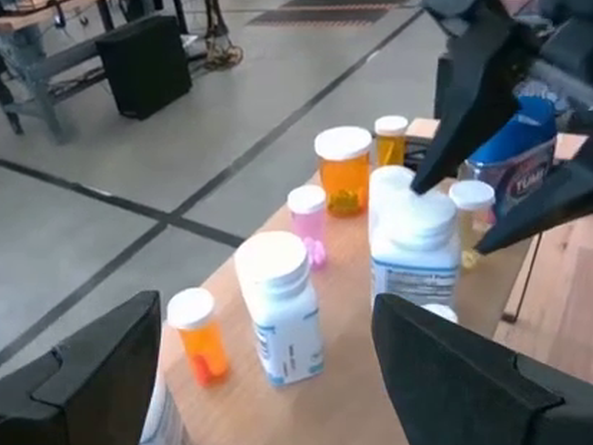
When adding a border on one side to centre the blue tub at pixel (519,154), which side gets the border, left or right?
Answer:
right
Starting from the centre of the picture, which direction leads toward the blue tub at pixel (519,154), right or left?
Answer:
right
